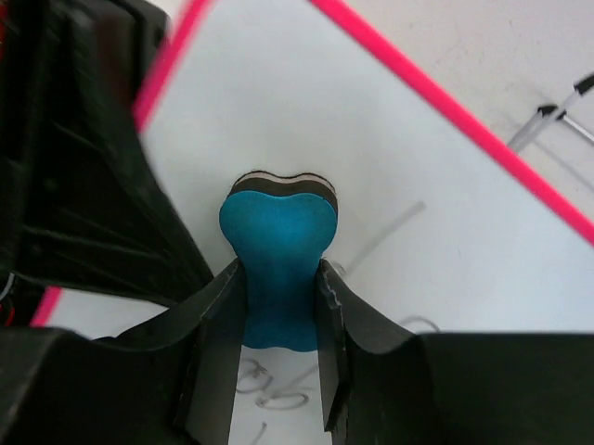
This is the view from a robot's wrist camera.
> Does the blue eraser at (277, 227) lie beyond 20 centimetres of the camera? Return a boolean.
False
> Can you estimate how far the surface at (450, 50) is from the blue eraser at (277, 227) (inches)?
About 14.7 inches.
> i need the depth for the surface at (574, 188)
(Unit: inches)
About 13.9 inches.
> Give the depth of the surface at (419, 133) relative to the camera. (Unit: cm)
About 11.9 centimetres.
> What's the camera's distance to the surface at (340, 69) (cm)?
About 11.0 centimetres.
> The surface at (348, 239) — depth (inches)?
About 5.6 inches.
